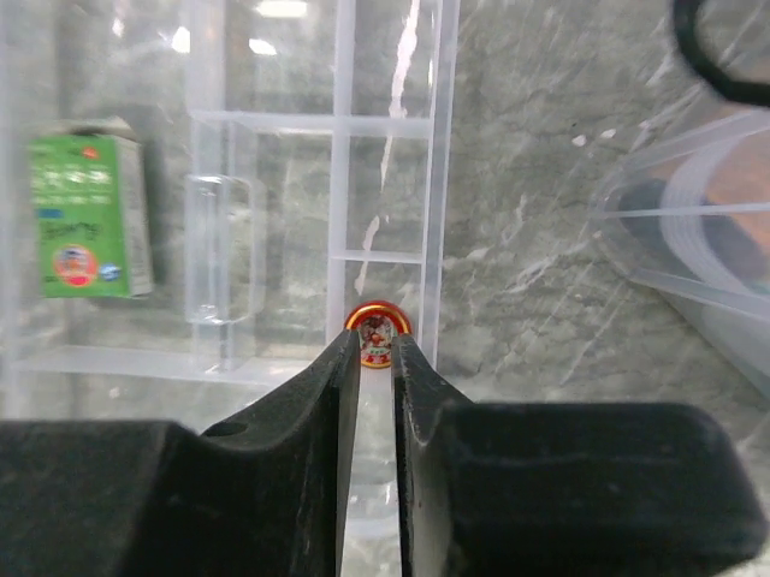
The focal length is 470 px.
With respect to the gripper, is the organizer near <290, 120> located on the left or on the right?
Left
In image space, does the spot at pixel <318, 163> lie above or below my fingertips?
Above
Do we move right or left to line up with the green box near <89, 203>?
Left
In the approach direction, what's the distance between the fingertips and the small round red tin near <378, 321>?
2.0 centimeters
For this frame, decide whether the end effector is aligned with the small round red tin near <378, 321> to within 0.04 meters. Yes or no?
Yes
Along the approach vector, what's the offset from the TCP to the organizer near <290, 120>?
7.9 centimeters
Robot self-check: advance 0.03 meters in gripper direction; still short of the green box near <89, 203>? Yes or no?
Yes
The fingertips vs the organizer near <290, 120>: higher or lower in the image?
Lower
